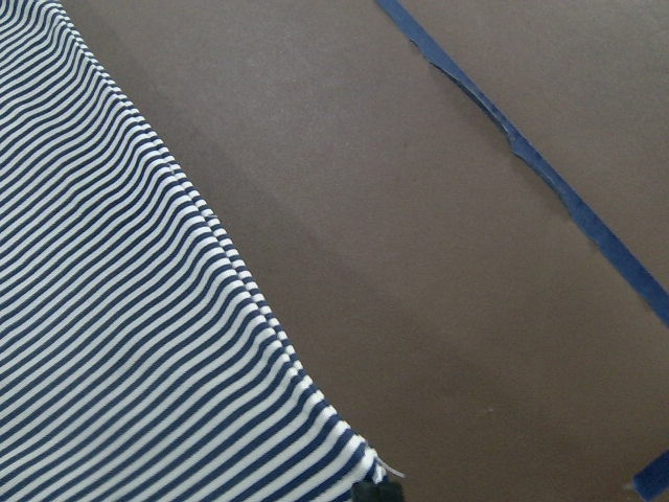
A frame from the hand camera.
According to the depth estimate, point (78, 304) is 21.8 cm from the camera.
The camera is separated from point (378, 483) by 15.0 cm.
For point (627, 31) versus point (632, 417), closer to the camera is point (632, 417).
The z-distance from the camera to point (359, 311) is 22.0 cm.
